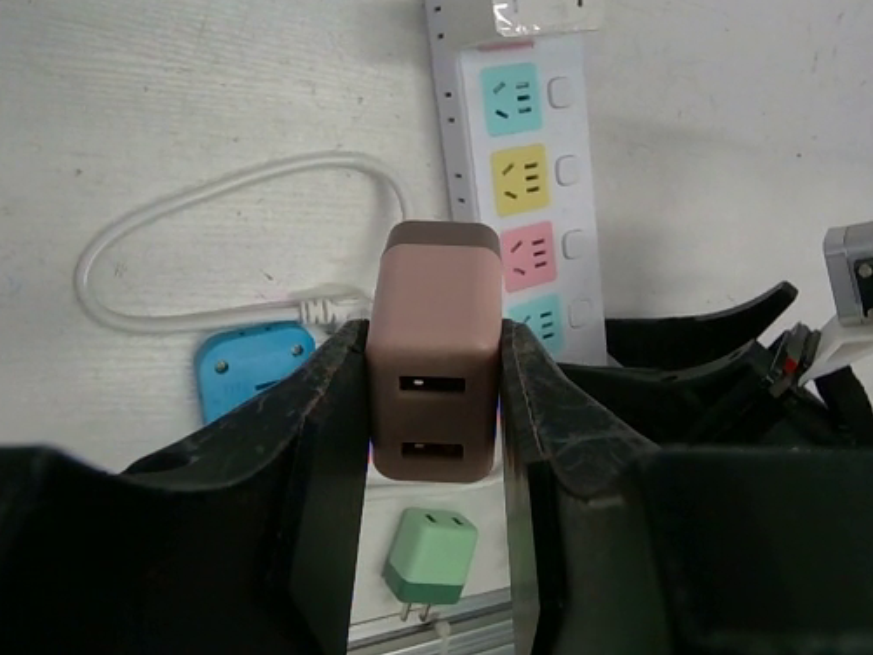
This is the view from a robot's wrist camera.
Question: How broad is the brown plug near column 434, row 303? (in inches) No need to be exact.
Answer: 1 in.

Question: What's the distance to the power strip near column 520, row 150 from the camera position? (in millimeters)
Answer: 359 mm.

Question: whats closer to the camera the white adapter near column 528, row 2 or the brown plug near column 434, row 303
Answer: The brown plug.

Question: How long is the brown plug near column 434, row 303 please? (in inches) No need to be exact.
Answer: 2 in.

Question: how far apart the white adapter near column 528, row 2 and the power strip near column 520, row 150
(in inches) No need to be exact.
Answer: 4 in.

